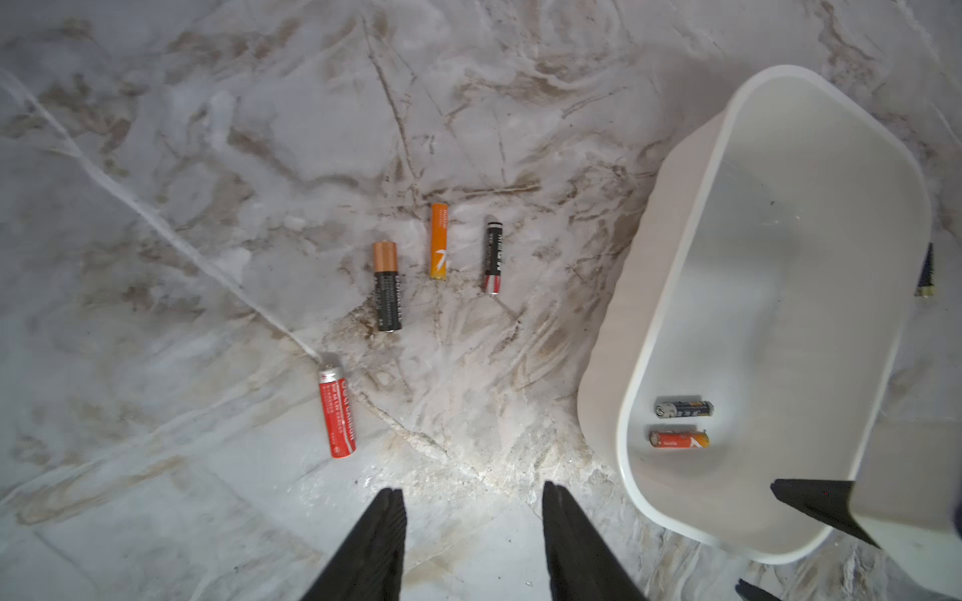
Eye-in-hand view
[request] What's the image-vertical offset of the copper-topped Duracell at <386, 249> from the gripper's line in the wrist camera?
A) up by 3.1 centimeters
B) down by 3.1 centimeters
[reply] A
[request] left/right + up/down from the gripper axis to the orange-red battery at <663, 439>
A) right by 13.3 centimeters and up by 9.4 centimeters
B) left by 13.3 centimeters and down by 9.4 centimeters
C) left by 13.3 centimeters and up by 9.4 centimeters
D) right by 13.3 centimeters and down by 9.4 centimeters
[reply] D
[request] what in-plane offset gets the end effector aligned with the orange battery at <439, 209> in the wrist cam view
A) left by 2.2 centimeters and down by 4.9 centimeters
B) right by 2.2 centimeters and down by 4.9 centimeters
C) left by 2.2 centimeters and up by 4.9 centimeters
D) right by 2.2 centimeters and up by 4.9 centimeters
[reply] C
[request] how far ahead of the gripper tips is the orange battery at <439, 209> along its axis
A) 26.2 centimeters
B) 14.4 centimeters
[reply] B
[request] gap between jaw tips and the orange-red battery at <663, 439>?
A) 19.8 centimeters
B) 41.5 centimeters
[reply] A
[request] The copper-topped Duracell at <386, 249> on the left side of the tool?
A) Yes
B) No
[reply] A
